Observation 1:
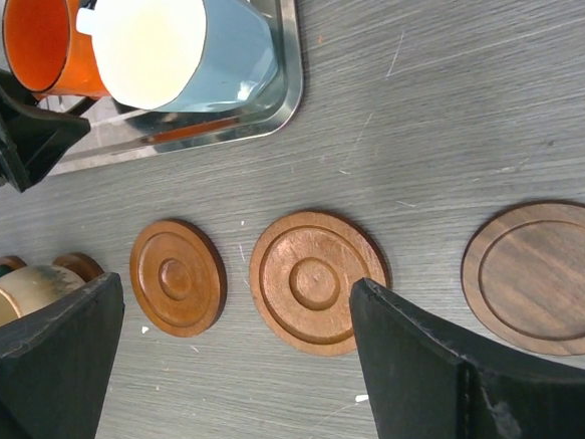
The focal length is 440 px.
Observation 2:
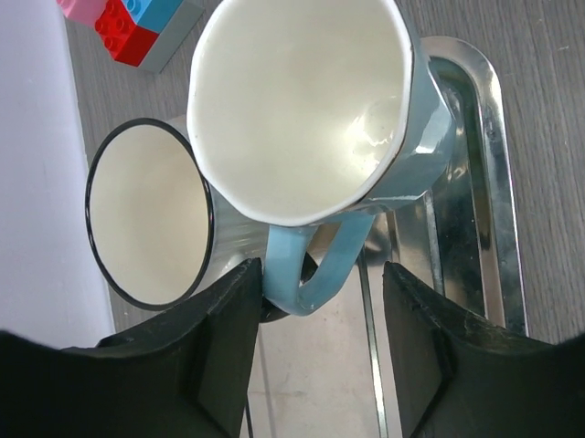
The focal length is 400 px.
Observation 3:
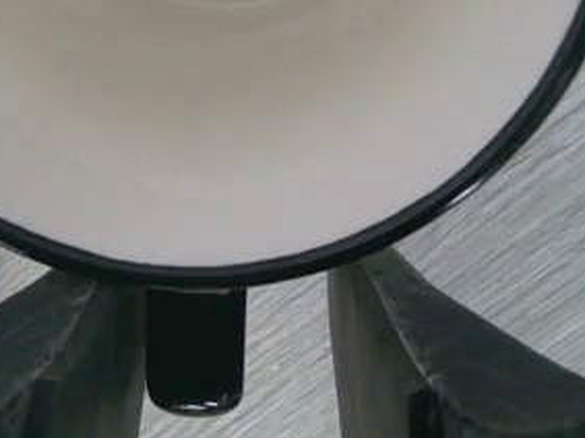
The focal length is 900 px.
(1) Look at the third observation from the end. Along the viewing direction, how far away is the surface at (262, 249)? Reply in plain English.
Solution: I'd say 0.339 m.
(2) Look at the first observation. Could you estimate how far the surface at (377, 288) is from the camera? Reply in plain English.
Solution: About 0.128 m from the camera.
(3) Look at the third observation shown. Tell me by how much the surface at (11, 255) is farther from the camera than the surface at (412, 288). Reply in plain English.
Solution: Something like 0.115 m.
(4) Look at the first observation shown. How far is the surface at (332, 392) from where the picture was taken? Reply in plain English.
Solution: That's 0.341 m.
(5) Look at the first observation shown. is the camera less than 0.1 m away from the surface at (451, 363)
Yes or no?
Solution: yes
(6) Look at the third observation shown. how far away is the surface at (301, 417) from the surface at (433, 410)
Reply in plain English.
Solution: I'd say 0.191 m.
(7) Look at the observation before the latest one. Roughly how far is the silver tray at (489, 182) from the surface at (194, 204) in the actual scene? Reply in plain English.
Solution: ~0.142 m
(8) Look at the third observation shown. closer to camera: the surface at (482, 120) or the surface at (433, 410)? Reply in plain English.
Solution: The surface at (433, 410) is in front.
